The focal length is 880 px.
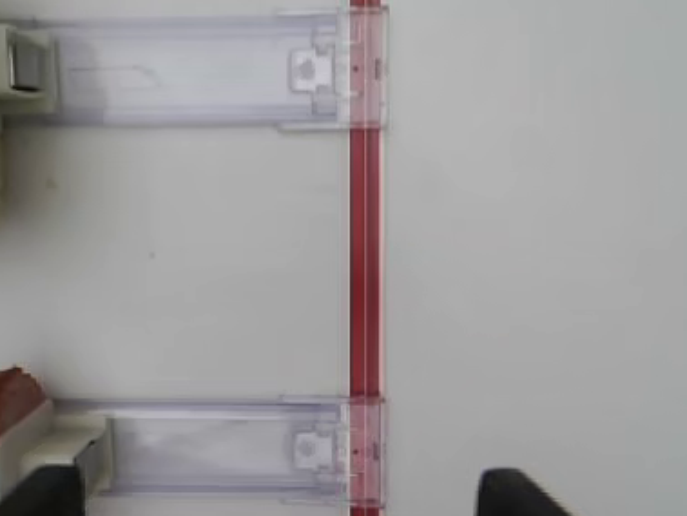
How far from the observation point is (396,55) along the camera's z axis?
296 millimetres

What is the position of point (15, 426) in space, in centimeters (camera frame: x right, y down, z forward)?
(-9.8, 5.1, 25.9)

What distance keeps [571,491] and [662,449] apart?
3.3 cm

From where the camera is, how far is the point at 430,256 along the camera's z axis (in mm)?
302

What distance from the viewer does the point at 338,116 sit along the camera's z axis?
0.297m

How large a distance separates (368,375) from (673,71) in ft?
0.460

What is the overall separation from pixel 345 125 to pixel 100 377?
0.121 meters

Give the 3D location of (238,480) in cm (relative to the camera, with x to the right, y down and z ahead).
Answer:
(-3.7, 7.8, 30.6)

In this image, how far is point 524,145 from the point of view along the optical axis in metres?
0.300

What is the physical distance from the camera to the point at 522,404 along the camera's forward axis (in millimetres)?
307

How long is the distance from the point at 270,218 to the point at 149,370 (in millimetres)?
68

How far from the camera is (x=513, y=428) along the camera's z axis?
308 mm

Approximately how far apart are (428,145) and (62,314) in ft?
0.452

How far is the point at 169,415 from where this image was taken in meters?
0.304

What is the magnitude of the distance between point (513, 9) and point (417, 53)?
0.109 ft

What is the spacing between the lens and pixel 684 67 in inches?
11.77

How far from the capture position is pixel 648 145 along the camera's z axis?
11.84 inches

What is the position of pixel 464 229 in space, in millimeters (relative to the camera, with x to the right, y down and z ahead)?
(41, -10, 302)
